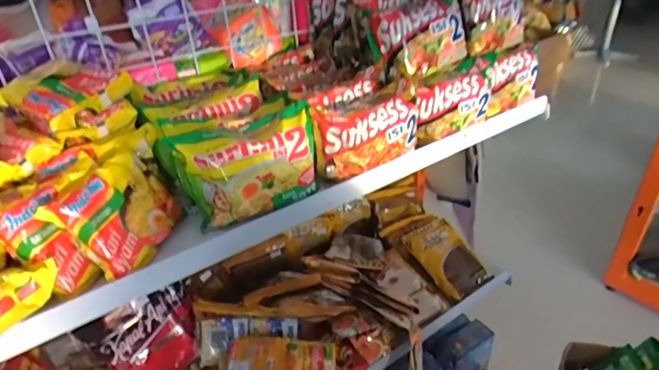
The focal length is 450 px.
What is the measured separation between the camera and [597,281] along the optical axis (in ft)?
5.149

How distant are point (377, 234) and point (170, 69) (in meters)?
0.577

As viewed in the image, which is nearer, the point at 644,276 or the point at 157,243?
the point at 157,243

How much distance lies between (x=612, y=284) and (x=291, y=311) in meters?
1.320

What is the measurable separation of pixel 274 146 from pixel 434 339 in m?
0.768

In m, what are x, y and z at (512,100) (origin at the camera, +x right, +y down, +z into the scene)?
(0.297, -0.138, 0.732)

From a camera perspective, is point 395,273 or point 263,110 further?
point 395,273

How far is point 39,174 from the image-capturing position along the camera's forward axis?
0.477m

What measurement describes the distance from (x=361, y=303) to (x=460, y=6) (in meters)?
0.515

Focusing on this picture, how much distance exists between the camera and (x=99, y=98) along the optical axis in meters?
0.515

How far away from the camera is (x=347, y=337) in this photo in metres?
0.774

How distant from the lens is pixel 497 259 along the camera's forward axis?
1601 mm

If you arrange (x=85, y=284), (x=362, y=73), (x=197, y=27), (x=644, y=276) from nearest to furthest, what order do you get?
1. (x=85, y=284)
2. (x=362, y=73)
3. (x=197, y=27)
4. (x=644, y=276)

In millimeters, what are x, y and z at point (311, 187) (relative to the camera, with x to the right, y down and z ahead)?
(-22, 2, 546)

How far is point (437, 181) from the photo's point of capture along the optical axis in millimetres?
1073

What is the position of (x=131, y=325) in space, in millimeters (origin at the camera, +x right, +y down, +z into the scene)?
(-315, 224, 713)

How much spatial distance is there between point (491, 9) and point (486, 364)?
0.839 m

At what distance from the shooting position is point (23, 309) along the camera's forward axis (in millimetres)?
377

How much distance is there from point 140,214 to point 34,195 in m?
0.096

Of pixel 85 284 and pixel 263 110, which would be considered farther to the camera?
pixel 263 110

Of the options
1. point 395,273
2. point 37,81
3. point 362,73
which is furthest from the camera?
point 395,273

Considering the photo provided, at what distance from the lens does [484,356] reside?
1.101 m

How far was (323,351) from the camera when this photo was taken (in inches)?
29.28
